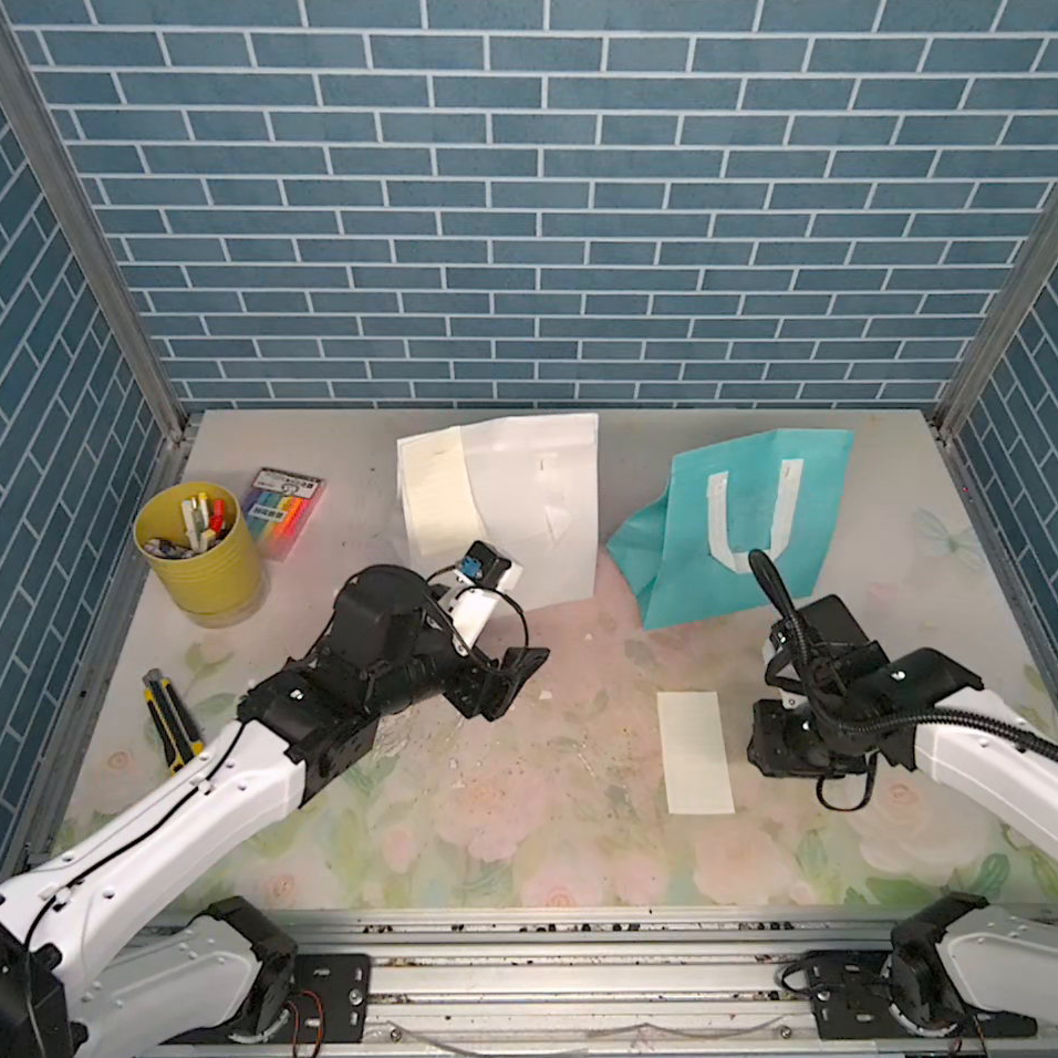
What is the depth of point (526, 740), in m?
0.915
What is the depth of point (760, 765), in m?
0.747
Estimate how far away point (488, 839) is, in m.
0.849
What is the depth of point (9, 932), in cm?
41.7
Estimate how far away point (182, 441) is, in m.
1.238
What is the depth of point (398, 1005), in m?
0.762
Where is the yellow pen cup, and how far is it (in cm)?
(195, 536), 95.1 cm
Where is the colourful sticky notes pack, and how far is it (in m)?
(279, 506), 1.111 m
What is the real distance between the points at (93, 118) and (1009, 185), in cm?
107.4
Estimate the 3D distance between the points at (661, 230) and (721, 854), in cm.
72.6
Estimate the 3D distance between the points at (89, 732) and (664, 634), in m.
0.680
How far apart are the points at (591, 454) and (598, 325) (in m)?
0.278
